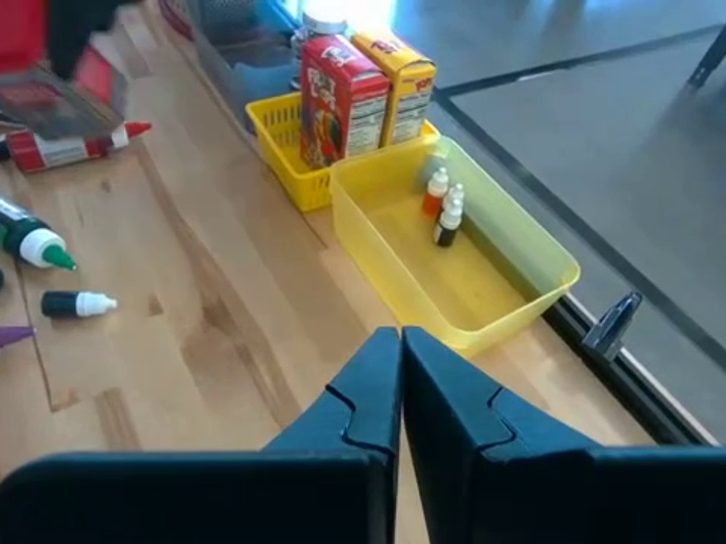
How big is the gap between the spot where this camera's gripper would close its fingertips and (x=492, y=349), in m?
0.297

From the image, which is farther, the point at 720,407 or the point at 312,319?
the point at 720,407

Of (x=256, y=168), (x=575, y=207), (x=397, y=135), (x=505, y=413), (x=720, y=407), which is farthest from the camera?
(x=575, y=207)

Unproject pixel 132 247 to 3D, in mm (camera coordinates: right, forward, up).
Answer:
(-191, 405, 21)

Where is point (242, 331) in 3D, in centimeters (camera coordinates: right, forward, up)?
(-9.0, 36.9, -4.5)

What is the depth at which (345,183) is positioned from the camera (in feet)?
1.388

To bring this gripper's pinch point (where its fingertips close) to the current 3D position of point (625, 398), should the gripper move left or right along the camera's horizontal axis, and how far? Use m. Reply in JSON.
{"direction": "right", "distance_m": 0.190}

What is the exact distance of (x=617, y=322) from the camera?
1.232ft

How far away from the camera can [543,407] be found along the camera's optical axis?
0.363m

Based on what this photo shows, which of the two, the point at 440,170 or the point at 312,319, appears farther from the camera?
the point at 440,170

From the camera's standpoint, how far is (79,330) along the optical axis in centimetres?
35.3

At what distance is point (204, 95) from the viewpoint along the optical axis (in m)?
0.546

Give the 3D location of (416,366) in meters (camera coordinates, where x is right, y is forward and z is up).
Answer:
(0.010, 0.089, -0.017)

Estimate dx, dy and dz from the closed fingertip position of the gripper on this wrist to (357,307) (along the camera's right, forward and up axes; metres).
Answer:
(-0.015, 0.287, -0.011)

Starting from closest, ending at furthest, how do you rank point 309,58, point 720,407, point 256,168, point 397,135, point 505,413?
point 505,413, point 309,58, point 397,135, point 256,168, point 720,407

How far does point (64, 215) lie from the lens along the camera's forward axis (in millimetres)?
416

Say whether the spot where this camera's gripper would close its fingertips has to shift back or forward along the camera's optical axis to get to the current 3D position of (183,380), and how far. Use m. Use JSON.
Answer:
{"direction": "forward", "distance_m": 0.232}

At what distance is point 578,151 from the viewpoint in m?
2.013

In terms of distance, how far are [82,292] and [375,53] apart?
293 mm

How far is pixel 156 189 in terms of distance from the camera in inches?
17.65

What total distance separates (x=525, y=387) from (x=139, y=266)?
0.317 meters

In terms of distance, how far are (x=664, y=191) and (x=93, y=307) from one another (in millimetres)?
2118

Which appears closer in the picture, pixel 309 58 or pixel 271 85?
pixel 309 58

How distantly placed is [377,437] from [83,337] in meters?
0.354

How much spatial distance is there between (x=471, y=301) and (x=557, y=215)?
1.490 m

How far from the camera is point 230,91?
1.661 ft

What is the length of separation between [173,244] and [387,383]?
1.232 ft
